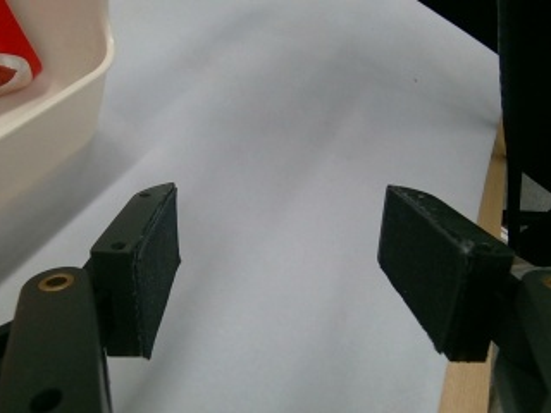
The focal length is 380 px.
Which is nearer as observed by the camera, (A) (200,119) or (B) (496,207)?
(A) (200,119)

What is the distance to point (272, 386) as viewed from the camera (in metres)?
0.15

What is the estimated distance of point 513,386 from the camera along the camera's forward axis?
0.218 feet

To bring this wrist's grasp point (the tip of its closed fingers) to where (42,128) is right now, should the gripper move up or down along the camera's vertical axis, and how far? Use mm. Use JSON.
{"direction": "up", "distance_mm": 29}

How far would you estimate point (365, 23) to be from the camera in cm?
34.0

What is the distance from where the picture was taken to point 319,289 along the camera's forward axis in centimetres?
18.5

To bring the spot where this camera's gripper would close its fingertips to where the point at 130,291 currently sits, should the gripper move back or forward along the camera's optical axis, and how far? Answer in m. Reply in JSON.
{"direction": "back", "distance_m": 0.041}

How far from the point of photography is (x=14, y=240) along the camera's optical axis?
13.9 cm

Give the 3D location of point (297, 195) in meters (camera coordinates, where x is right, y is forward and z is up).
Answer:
(0.011, 0.209, 0.006)

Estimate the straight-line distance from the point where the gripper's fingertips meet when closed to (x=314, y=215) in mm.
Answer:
97

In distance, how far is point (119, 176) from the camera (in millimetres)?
172

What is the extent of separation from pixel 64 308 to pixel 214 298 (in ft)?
0.34

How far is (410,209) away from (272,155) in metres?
0.13

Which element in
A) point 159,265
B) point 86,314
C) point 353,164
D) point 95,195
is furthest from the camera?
point 353,164

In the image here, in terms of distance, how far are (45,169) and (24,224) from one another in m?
0.02

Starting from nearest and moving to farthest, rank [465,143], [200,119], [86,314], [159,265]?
[86,314]
[159,265]
[200,119]
[465,143]

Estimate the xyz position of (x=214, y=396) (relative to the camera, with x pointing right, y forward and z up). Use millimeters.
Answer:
(-24, 142, -73)

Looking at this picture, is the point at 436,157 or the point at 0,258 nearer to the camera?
the point at 0,258

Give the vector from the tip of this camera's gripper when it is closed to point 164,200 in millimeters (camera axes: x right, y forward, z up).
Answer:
(-29, -18, 4)

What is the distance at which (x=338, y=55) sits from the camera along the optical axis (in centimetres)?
29.5

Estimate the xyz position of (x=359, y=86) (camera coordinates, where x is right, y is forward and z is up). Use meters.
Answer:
(0.061, 0.285, 0.089)

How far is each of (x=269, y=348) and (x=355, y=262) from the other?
0.07 m

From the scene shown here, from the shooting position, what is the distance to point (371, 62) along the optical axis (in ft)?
1.01

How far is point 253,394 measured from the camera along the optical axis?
0.486 feet

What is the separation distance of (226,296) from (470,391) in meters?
0.13

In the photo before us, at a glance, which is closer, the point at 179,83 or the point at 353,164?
the point at 179,83
